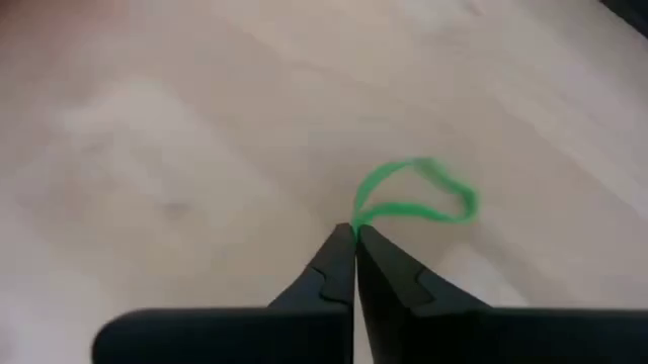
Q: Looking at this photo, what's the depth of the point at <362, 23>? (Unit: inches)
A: Roughly 5.9 inches.
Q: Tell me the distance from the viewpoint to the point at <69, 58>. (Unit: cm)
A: 15.6 centimeters from the camera.
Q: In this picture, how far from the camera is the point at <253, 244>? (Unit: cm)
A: Roughly 15.2 centimeters.
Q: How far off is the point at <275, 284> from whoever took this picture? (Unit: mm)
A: That's 151 millimeters.
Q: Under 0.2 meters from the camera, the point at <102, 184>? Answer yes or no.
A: Yes.
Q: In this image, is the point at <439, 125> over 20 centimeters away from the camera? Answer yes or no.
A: No.
